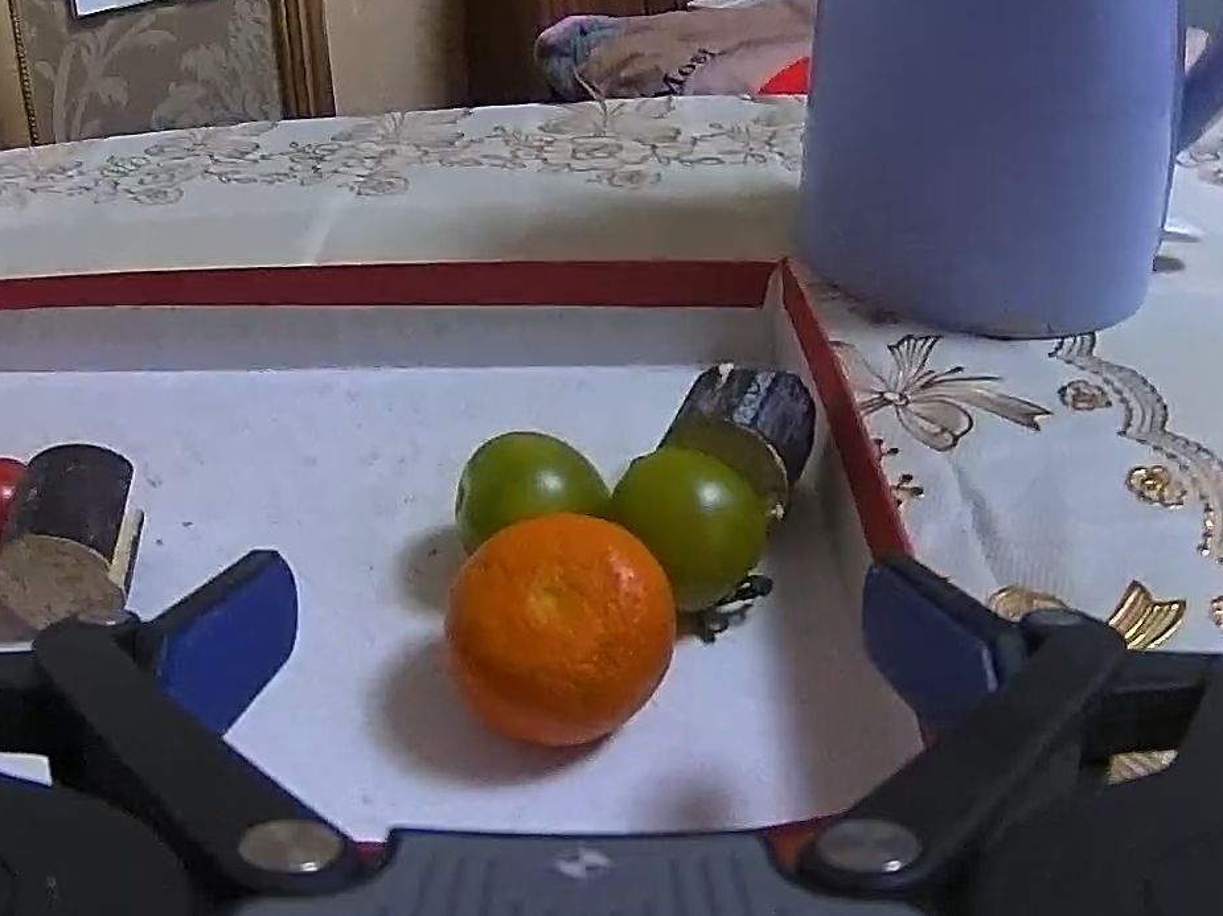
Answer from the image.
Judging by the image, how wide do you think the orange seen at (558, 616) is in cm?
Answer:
4.3 centimetres.
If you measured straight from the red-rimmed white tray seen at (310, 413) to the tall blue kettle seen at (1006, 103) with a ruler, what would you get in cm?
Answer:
24.5 centimetres.
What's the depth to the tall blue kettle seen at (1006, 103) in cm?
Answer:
30.2 centimetres.
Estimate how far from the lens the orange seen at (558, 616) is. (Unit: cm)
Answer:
17.0 centimetres.
